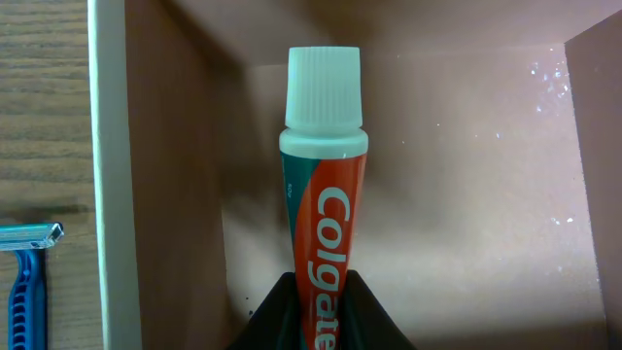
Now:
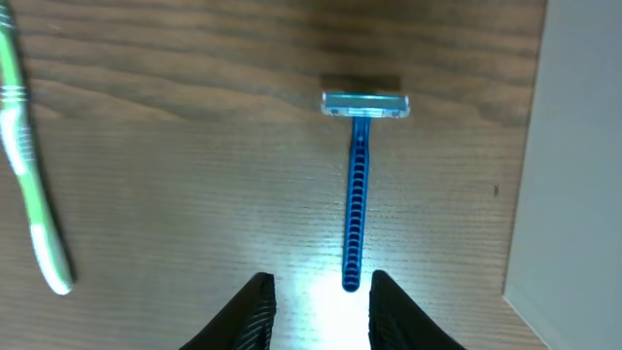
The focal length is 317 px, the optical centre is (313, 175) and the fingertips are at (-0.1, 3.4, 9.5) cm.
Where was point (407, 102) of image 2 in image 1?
[57, 226]
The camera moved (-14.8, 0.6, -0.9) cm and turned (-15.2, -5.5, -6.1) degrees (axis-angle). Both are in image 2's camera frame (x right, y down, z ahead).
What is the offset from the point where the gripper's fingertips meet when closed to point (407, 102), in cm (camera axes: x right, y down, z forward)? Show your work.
Same point in image 1: (57, 226)
Lens distortion: small
Corrected for the turn = (57, 226) rotated by (15.2, 5.5, 6.1) degrees = (104, 117)
Shift in x = 104 - 407 = -303 px
Pixels from centre = 104 - 313 = -209 px
Depth = (focal length * move right - pixels from centre * move ahead) / shift = (317 * (-14.8) - (-209) * (-0.9)) / (-303) = (-4691.6 - 188.1) / (-303) = -4879.7 / (-303) = 16.1 cm
Right of the camera = (x - centre x) * depth / focal length = (407 - 313) * 16.1 / 317 = 4.8 cm
Down from the camera = (y - centre y) * depth / focal length = (102 - 175) * 16.1 / 317 = -3.7 cm
Offset = (right, down, depth) - fingertips = (4.8, -3.7, 16.1) - (-0.1, 3.4, 9.5) = (4.9, -7.1, 6.6) cm
Between the fingers? no
